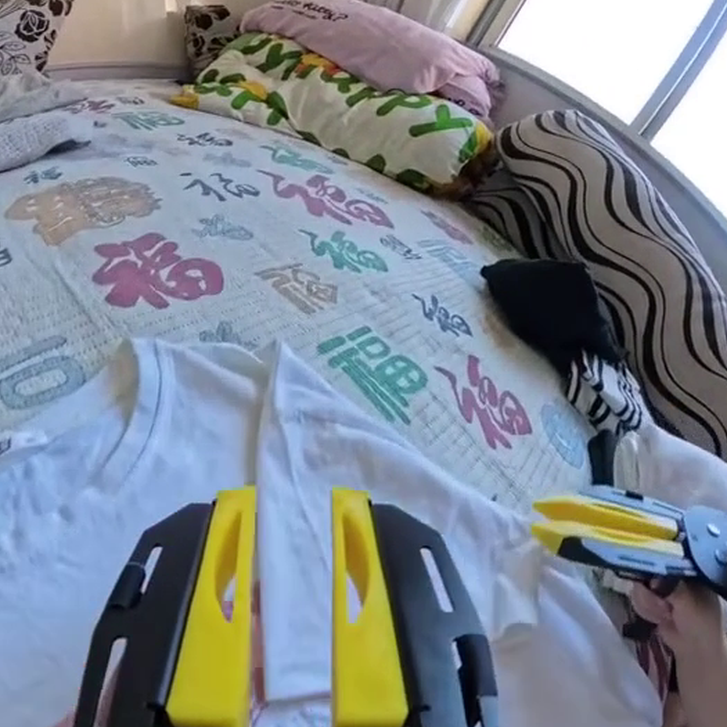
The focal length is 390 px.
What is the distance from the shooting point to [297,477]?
23.2 cm

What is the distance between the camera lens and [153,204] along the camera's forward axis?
0.420 meters

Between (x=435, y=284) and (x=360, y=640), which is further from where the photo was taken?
(x=435, y=284)

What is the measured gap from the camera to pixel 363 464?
263mm

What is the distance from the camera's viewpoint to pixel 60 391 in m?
0.203

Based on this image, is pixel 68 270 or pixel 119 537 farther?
pixel 68 270

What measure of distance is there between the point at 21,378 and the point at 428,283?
1.550 feet

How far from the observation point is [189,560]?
75mm

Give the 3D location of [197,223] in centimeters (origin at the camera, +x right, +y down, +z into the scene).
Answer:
(-17.9, -16.9, 41.6)

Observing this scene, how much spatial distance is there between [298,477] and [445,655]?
0.183m

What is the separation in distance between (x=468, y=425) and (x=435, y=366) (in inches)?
2.81

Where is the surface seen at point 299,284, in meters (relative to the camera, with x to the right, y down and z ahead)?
(-0.062, -0.081, 0.397)

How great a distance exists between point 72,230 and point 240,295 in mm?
205

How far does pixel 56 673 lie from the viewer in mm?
95

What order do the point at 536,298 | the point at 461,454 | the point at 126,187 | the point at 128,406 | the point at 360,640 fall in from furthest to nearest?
the point at 536,298, the point at 126,187, the point at 461,454, the point at 128,406, the point at 360,640

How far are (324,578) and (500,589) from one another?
0.459 feet

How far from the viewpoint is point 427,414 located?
336 millimetres

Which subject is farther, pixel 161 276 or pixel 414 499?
pixel 161 276

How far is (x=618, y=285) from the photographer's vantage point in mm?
784

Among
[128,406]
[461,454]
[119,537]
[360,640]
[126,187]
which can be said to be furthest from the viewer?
[126,187]

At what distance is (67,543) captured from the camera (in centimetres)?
14.0

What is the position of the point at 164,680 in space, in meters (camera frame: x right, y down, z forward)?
(-0.034, 0.054, 0.046)

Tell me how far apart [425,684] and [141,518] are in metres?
0.174
